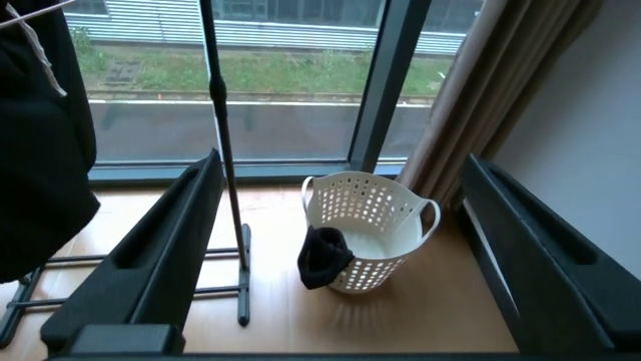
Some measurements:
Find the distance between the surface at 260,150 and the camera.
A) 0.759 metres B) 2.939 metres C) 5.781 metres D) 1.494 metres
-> D
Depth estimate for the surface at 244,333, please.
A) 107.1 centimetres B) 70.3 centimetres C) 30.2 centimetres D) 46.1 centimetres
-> A
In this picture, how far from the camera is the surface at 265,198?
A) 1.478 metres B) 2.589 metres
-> A
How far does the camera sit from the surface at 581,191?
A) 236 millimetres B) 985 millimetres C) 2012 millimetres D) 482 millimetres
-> B
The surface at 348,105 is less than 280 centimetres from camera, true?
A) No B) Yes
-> B
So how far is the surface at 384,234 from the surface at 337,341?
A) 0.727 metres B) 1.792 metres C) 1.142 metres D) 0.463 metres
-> D
